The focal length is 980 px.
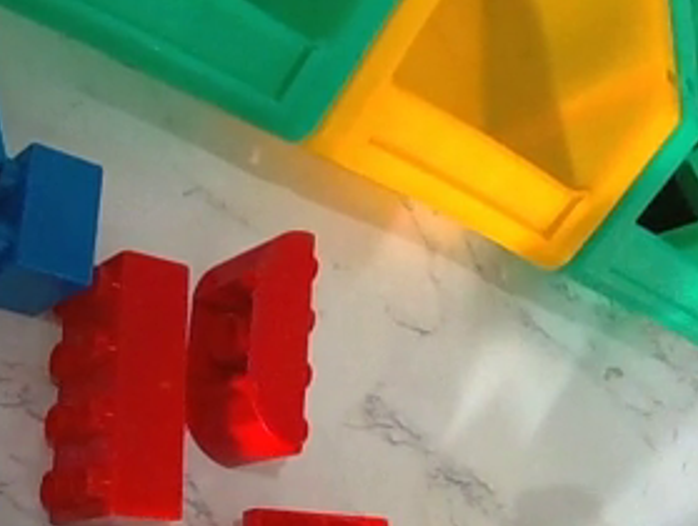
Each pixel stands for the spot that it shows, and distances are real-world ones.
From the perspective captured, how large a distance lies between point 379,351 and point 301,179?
6.3cm

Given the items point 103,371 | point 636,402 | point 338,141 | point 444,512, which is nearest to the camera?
point 103,371

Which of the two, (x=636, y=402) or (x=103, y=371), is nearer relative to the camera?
(x=103, y=371)

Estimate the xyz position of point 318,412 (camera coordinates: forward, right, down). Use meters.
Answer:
(0.304, -0.010, 0.046)

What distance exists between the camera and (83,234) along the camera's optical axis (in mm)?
227

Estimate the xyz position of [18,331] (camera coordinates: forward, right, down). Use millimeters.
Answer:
(242, -84, 17)

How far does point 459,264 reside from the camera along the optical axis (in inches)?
14.66

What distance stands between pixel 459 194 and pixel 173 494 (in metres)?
0.15

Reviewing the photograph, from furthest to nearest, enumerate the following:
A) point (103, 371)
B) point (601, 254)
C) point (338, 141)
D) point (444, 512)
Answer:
point (601, 254), point (444, 512), point (338, 141), point (103, 371)

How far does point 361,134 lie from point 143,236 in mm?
72

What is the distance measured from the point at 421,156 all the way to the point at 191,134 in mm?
72

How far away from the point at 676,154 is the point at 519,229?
0.201ft

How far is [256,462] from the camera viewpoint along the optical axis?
0.28 metres

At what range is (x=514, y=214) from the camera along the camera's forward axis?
342mm

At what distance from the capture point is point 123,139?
282mm

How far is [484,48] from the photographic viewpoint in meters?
0.41

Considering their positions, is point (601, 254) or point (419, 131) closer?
point (419, 131)

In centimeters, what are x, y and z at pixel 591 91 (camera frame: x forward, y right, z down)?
(37.1, 8.8, -6.2)

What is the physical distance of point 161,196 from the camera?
286mm

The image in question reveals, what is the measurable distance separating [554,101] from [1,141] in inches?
9.00

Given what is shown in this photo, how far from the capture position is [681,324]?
1.348 ft

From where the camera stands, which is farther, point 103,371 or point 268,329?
point 268,329

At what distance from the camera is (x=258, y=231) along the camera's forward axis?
308 millimetres
